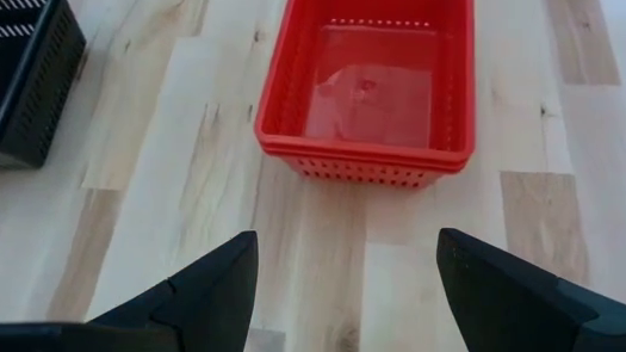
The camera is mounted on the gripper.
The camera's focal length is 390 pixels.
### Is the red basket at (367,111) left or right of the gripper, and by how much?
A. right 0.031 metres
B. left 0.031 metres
A

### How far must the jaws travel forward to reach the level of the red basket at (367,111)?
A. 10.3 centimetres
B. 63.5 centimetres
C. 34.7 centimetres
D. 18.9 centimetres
D

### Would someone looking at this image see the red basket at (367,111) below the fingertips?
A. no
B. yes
A

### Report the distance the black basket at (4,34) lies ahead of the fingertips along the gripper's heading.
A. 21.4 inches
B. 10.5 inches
B

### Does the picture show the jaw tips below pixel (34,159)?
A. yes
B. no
A

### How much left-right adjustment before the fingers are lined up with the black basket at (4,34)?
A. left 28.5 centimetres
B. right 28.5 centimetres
A

